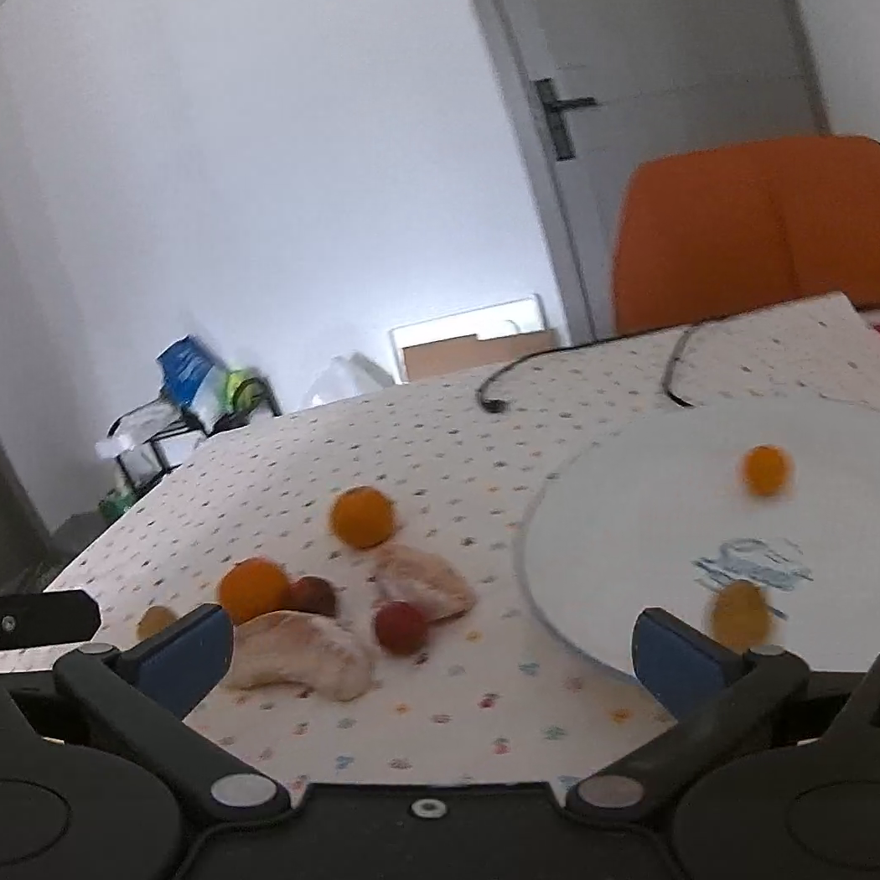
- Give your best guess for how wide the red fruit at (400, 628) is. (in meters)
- About 0.025 meters.
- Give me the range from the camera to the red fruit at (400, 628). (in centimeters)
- About 27.5 centimeters.
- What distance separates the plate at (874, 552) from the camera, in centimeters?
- About 21.9 centimeters.
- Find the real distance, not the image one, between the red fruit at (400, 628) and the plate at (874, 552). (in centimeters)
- About 21.6 centimeters.
